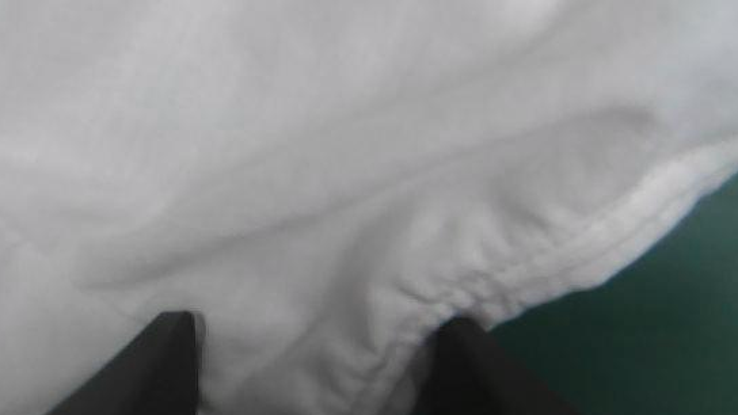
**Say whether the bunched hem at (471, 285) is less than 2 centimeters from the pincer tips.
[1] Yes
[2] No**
[2]

